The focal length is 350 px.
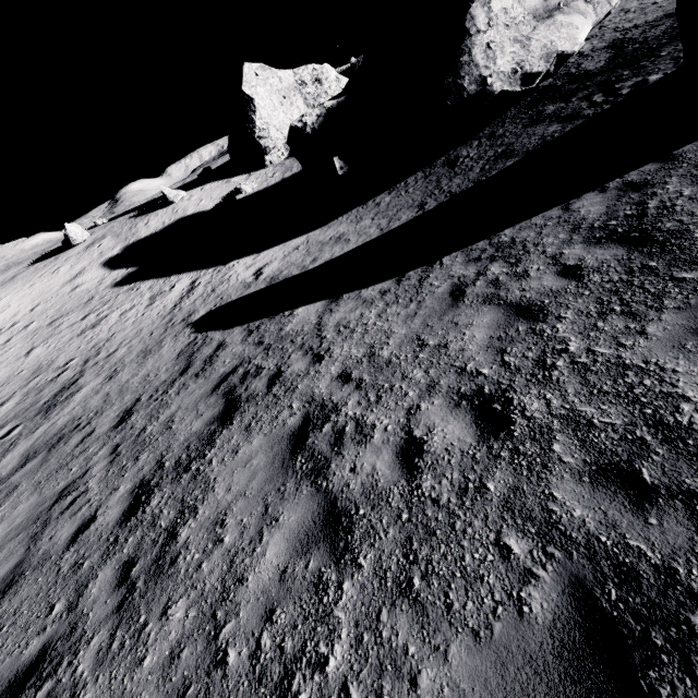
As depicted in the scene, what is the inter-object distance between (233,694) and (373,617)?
4.34ft

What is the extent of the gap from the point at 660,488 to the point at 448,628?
1.92 metres

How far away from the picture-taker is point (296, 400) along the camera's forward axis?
6.34m

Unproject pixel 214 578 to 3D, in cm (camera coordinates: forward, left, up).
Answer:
(394, 152, -259)

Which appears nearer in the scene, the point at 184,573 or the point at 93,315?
the point at 184,573

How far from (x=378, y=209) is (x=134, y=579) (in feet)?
50.8

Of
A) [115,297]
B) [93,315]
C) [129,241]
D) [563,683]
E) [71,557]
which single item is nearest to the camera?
[563,683]

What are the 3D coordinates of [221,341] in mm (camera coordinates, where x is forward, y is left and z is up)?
(11055, 4025, 225)

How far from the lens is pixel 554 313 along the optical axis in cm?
502

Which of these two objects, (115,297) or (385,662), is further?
(115,297)

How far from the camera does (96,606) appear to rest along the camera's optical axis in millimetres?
4367

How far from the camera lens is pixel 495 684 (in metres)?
2.22

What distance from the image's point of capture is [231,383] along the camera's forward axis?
829 cm

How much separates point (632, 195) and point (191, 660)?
959 cm

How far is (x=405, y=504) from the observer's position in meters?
3.63

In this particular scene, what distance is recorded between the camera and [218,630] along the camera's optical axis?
3408 millimetres

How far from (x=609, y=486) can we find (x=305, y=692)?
9.47ft

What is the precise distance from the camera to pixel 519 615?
8.03 ft

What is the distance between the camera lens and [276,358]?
838 centimetres

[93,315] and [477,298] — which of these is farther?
[93,315]

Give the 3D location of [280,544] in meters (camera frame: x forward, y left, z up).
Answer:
(3.91, 0.76, -2.19)

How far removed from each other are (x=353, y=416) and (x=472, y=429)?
1.82 meters

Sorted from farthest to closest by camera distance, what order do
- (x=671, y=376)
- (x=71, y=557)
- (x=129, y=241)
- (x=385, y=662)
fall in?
(x=129, y=241) → (x=71, y=557) → (x=671, y=376) → (x=385, y=662)
